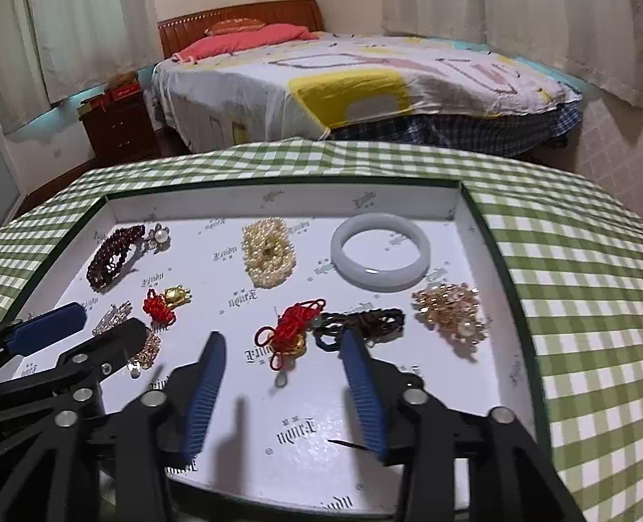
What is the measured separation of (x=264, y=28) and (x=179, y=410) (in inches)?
89.74

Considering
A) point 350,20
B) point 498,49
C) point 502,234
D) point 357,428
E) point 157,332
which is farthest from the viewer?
point 350,20

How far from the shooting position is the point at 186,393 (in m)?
0.076

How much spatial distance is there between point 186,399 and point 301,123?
407mm

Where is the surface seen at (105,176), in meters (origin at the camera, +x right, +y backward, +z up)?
(-0.381, -0.439, 0.155)

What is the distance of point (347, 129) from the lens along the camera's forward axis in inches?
17.60

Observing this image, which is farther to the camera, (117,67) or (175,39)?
(175,39)

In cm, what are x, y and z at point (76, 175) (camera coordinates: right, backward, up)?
(-183.2, -172.8, 66.9)

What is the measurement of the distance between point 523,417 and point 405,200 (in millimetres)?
173

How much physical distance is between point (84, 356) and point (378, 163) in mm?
350

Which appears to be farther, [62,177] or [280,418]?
[62,177]

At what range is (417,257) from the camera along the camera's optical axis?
206mm

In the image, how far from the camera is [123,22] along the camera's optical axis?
4.307ft

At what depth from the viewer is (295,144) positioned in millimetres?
375

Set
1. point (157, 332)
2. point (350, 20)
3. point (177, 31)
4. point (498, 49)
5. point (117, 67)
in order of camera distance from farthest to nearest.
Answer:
point (350, 20)
point (177, 31)
point (117, 67)
point (498, 49)
point (157, 332)

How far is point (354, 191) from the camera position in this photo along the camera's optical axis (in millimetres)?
231

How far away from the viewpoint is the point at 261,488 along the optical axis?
106mm

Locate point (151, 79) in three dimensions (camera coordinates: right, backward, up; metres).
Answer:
(-1.188, -1.705, 1.342)

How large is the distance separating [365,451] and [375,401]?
0.062 meters

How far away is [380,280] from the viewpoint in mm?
184

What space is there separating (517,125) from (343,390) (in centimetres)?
92.9

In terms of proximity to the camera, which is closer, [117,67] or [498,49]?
[498,49]

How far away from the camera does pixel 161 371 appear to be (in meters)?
0.149
